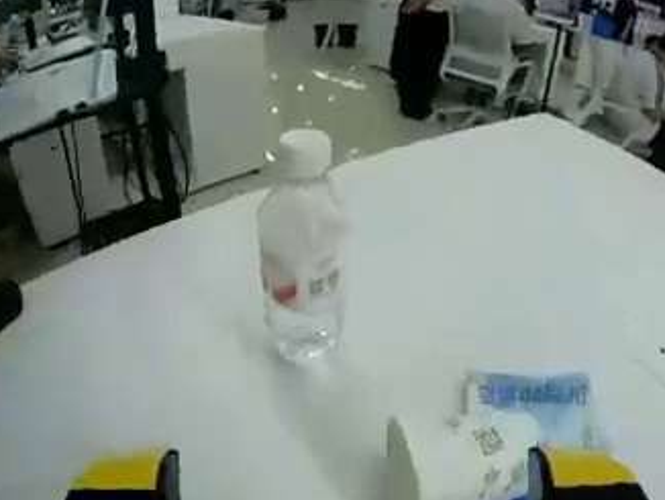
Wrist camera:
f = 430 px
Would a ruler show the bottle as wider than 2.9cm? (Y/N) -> Y
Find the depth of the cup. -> 20.0cm
